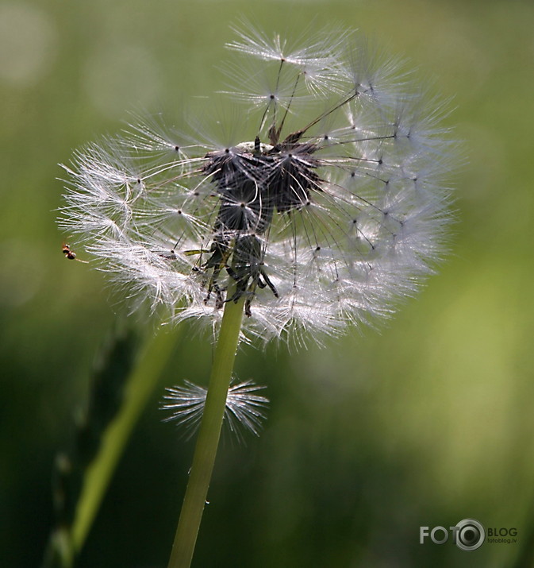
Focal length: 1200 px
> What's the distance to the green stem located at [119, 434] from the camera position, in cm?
14.9
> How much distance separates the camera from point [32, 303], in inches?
8.6
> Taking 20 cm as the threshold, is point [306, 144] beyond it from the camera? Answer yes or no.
no
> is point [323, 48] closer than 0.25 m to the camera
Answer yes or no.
yes
